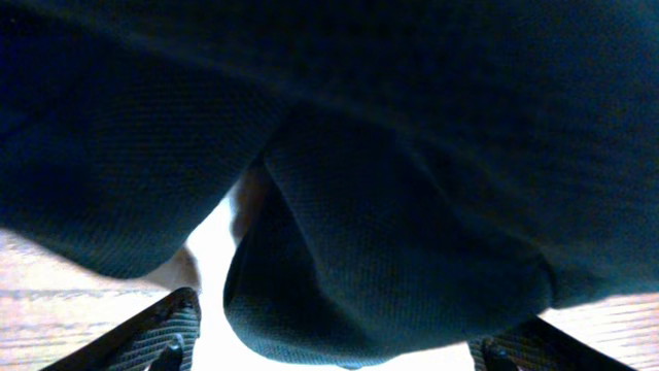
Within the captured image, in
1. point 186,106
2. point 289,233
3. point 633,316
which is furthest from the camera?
point 633,316

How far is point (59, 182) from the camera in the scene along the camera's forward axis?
0.062 metres

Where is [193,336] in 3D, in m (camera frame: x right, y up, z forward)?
(-0.038, -0.041, 0.092)

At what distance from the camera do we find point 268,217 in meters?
0.084

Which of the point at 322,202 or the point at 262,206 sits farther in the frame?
the point at 262,206

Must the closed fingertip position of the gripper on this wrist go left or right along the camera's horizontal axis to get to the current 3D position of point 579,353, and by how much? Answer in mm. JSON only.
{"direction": "right", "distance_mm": 44}

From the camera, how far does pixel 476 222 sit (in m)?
0.065

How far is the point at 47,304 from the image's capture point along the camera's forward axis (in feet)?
0.303

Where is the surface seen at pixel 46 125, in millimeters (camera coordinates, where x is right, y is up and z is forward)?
(-54, 12, 63)

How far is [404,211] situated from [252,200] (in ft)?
0.138

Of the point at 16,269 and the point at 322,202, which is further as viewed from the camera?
the point at 16,269

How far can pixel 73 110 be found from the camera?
0.063m

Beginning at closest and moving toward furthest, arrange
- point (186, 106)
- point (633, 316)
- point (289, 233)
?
point (186, 106) → point (289, 233) → point (633, 316)

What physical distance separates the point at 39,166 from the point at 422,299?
78 millimetres

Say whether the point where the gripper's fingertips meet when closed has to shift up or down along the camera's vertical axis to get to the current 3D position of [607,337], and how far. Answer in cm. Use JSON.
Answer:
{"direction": "down", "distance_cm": 3.7}

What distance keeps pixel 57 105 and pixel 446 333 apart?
90 millimetres

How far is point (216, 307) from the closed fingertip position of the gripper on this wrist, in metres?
0.036

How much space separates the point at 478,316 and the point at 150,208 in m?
0.068

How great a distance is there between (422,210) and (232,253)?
0.056 meters

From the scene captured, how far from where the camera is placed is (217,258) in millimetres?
95

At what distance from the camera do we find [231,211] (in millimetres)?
88

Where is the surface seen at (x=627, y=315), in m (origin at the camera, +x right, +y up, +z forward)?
(0.133, -0.058, 0.149)

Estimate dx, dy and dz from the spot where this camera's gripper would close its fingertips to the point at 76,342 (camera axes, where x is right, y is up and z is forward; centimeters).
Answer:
(-7.7, -1.4, 0.6)

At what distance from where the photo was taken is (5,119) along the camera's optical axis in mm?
62

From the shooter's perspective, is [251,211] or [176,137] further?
[251,211]

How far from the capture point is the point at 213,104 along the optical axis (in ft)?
0.187

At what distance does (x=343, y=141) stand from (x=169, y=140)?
0.102ft
